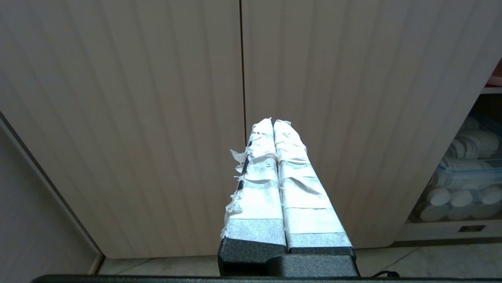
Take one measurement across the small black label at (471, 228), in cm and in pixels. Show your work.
True span ≈ 6.4 cm
Endpoints: (460, 228), (483, 228)
Span in the image = 483 - 460 = 23 px
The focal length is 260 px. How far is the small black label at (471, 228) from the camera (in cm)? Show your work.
Depth = focal length · true span / span in the image = 260 · 6.4 / 23 = 72.3 cm
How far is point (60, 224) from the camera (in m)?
0.602
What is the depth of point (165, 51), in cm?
37.1
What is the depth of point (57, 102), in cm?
41.2
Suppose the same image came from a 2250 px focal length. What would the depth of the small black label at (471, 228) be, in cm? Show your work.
Depth = focal length · true span / span in the image = 2250 · 6.4 / 23 = 626.1 cm
